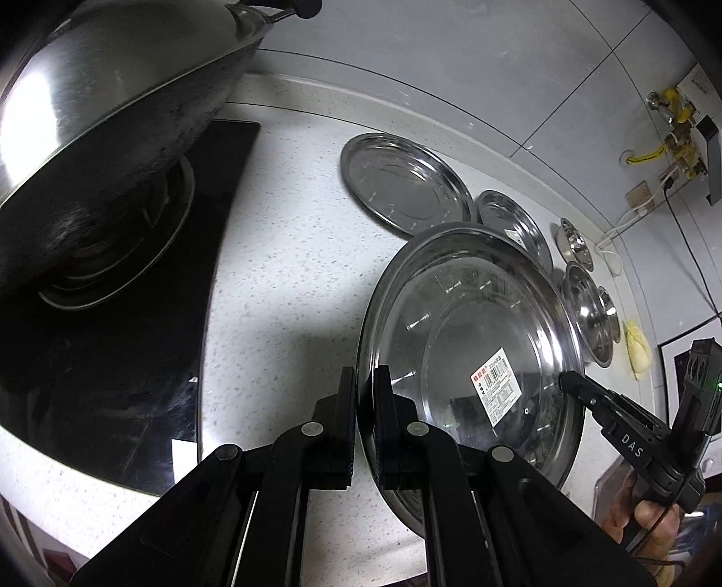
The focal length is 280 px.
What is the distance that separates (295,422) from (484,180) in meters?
0.474

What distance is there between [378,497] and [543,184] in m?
0.640

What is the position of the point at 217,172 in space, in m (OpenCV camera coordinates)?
(-0.144, -0.131, 0.228)

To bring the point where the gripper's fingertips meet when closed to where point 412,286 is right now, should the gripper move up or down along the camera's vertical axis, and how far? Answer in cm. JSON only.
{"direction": "up", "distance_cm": 4.5}

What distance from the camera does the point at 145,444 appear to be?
0.429ft

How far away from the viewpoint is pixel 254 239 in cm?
22.6

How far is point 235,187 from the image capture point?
0.231 m

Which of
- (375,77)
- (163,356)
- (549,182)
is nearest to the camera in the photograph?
(163,356)

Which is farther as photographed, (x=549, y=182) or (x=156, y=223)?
(x=549, y=182)

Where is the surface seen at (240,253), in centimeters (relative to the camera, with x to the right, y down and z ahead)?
(-10.2, -4.3, 21.6)

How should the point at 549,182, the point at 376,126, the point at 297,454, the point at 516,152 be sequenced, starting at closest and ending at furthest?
the point at 297,454, the point at 376,126, the point at 516,152, the point at 549,182

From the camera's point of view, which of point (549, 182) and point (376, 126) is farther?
point (549, 182)

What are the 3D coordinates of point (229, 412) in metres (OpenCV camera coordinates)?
(-0.093, 0.076, 0.170)

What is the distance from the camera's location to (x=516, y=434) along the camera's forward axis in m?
0.176

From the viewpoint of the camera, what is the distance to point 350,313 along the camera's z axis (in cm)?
23.5

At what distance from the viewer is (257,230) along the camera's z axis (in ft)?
0.754

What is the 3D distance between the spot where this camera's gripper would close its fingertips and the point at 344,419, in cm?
4.3

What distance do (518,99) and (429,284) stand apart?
41.2 centimetres

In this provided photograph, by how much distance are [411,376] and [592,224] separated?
0.831 m

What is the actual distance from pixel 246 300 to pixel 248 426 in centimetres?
9.6

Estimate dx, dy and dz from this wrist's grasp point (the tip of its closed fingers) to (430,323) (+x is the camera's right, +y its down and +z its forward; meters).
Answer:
(0.041, -0.023, 0.033)

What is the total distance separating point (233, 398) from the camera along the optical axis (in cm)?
17.5

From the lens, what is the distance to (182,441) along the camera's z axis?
14.5 cm

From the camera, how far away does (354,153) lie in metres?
0.319

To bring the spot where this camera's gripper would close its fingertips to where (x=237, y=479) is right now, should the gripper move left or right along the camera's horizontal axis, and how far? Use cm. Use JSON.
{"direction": "left", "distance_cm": 3.4}

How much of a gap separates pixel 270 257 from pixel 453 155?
381mm

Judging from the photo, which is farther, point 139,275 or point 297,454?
point 139,275
